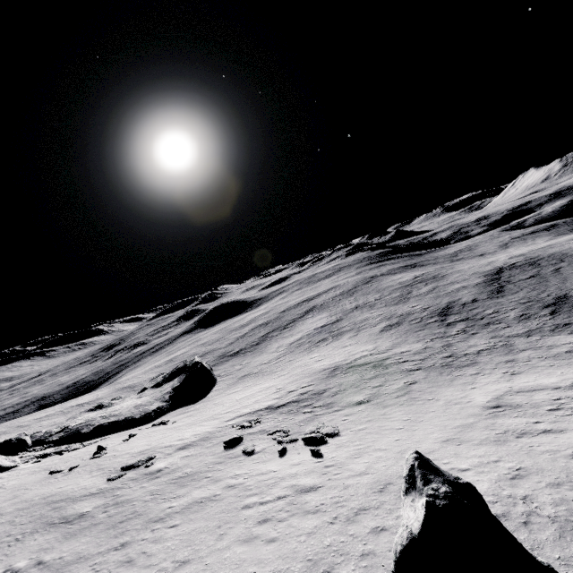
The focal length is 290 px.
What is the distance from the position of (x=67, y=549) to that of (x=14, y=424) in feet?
232

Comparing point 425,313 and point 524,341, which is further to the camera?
point 425,313

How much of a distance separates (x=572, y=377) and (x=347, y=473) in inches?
633

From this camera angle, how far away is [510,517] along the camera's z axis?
319 inches

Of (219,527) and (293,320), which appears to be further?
(293,320)

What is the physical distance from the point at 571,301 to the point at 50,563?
44875 mm

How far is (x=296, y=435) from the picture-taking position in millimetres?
17641

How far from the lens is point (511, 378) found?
19.0 meters

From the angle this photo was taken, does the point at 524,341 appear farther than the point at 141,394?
No

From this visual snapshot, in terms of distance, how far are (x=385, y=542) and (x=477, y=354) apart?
70.8ft

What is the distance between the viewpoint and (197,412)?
104 ft

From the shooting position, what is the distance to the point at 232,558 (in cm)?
873

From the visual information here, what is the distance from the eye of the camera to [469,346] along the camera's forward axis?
88.7 ft

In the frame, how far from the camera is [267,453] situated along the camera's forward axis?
15828mm

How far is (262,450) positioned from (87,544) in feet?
27.1

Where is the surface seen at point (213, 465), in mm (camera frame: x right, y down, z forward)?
(-4017, 9834, 15773)

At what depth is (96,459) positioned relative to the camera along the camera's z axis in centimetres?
2134

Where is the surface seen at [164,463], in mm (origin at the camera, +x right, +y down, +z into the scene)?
(-7538, 10907, 17672)

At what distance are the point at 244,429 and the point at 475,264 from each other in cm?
6104

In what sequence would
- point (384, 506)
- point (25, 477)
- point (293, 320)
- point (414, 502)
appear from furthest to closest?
point (293, 320) → point (25, 477) → point (384, 506) → point (414, 502)

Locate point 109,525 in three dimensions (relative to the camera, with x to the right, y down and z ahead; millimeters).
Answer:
(-7421, 10051, 12023)

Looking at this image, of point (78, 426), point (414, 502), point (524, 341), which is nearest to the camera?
point (414, 502)

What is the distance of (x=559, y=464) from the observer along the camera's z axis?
398 inches
